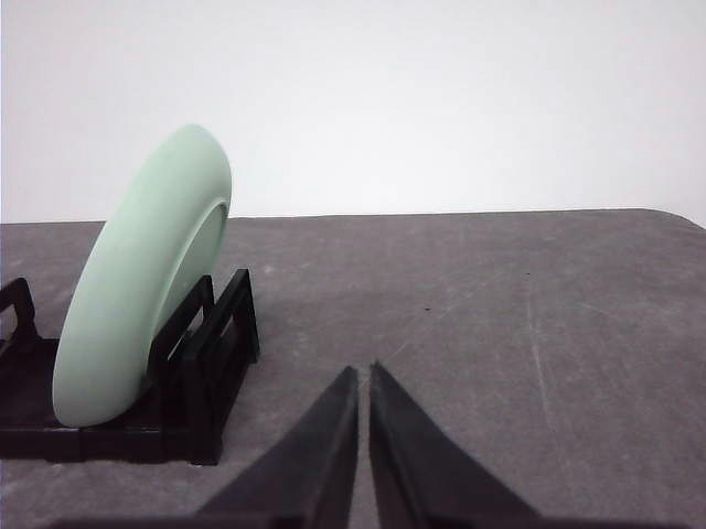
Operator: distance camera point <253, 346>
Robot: 39.8 cm
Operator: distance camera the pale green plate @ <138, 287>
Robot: 24.1 cm
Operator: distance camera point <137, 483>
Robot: 29.2 cm
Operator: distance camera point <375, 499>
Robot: 27.6 cm
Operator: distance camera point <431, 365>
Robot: 38.9 cm
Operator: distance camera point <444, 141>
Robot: 69.7 cm
